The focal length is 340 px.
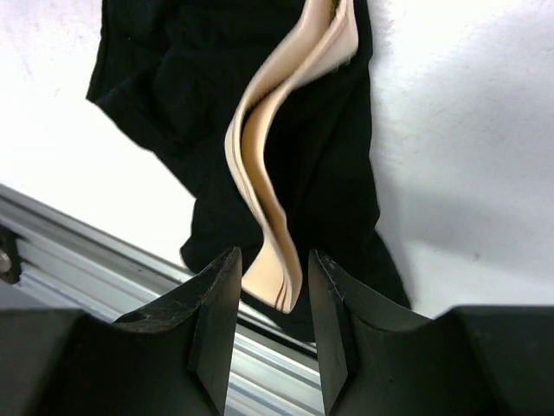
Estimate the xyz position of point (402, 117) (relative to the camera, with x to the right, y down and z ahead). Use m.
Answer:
(0.063, -0.044, 0.168)

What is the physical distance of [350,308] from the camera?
0.266 feet

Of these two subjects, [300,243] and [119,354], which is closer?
[119,354]

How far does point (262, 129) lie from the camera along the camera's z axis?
0.14 m

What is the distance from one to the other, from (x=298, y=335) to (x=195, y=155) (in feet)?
0.47

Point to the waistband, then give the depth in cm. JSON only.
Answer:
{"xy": [275, 217], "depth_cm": 15.8}

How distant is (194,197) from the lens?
0.23 metres

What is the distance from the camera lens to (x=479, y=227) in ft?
0.56

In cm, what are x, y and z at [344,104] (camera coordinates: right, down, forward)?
(3.4, -5.0, 16.6)

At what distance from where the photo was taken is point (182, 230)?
253 mm

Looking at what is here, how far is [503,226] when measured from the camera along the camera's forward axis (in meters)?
0.17

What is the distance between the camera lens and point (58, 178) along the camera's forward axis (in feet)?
0.94

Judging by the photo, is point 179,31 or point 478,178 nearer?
point 478,178

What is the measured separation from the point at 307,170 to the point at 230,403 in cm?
24.5

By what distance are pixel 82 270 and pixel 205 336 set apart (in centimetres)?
30.1

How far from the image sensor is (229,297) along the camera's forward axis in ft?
0.38

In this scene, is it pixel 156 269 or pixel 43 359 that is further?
pixel 156 269

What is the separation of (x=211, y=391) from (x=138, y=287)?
24.0 centimetres
